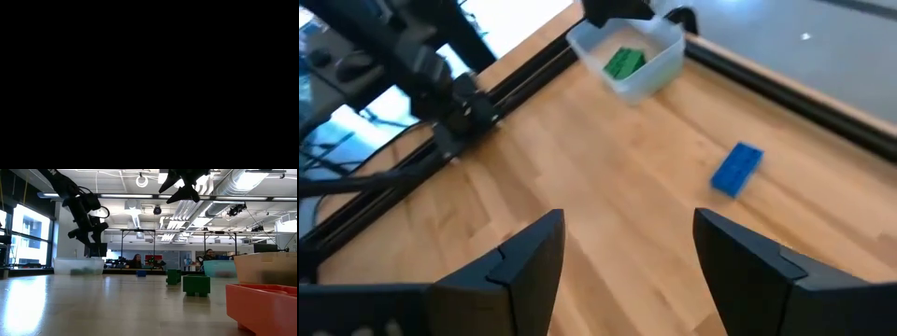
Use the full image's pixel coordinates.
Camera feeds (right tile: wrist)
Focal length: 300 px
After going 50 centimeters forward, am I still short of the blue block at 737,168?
No.
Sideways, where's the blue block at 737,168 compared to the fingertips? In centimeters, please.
Should be 14.7 centimeters to the right.
